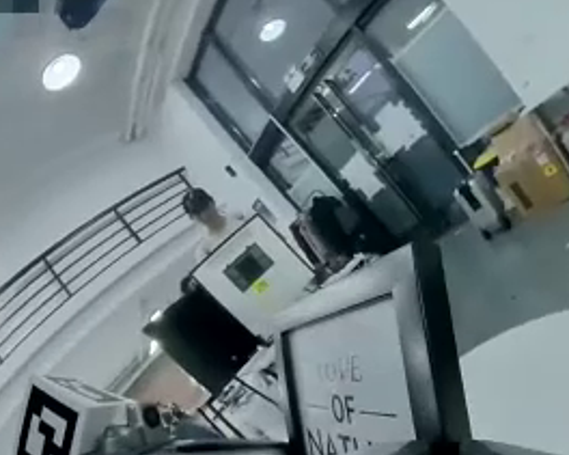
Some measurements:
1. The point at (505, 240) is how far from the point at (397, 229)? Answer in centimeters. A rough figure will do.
About 214 cm, straight-line.
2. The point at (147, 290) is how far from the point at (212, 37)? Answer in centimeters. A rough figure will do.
About 369 cm, straight-line.
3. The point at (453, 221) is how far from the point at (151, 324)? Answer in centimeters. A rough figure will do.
About 338 cm, straight-line.
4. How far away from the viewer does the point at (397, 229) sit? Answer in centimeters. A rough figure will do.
The camera is 429 cm from the point at (397, 229).
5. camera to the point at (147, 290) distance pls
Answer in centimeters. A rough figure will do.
About 517 cm from the camera.
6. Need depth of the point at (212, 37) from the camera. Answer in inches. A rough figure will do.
It's 194 in away.
